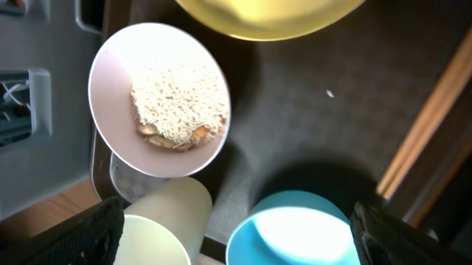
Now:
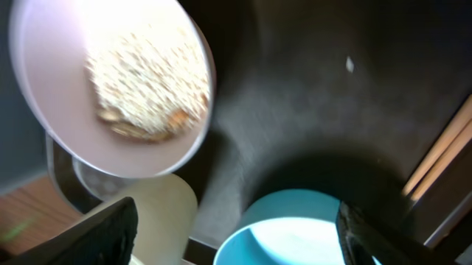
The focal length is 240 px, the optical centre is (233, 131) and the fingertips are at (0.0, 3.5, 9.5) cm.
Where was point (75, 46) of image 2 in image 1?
[125, 79]
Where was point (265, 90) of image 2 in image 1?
[267, 113]
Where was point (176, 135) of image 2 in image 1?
[198, 145]
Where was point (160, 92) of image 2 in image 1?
[188, 113]
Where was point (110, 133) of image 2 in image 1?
[147, 144]
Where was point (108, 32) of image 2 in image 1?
[151, 69]
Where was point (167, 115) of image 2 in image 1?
[192, 130]
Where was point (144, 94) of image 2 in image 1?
[176, 115]
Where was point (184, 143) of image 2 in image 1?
[204, 151]
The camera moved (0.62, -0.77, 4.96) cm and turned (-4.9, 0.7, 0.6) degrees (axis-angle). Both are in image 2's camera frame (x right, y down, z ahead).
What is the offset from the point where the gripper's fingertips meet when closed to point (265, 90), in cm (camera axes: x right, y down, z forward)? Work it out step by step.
Match in image 1: (267, 113)
Lens distortion: small
With the camera's turn undone = (267, 113) rotated by (4.9, -0.7, -0.6) degrees = (264, 92)
Disparity in y = 92 − 90 = 2 px, too small to triangulate
Estimated depth ≈ 16.1 cm
Right of the camera = (x − centre x) × depth ÷ focal length = (265 − 233) × 16.1 ÷ 240 = 2.1 cm
Down from the camera = (y − centre y) × depth ÷ focal length = (90 − 131) × 16.1 ÷ 240 = -2.8 cm
Offset = (right, down, depth) − fingertips = (2.1, -2.8, 16.1) − (0.0, 3.5, 9.5) = (2.1, -6.3, 6.6) cm
Between the fingers? no
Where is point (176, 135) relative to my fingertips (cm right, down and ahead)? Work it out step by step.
Match in image 1: (198, 145)
Lens distortion: small
With the camera's turn undone = (198, 145) rotated by (4.9, -0.7, -0.6) degrees = (195, 125)
Disparity in x = 195 − 176 = 19 px
Pixels from centre = 195 − 233 = -38 px
Depth = (focal length × move right − pixels from centre × move ahead) ÷ disparity = (240 × 0.62 − (-38) × 4.96) ÷ 19 = (148.8 − (-188.48)) ÷ 19 = 337.28 ÷ 19 = 17.8 cm
Right of the camera = (x − centre x) × depth ÷ focal length = (176 − 233) × 17.8 ÷ 240 = -4.2 cm
Down from the camera = (y − centre y) × depth ÷ focal length = (135 − 131) × 17.8 ÷ 240 = 0.3 cm
Offset = (right, down, depth) − fingertips = (-4.2, 0.3, 17.8) − (0.0, 3.5, 9.5) = (-4.2, -3.2, 8.3) cm
Between the fingers? no
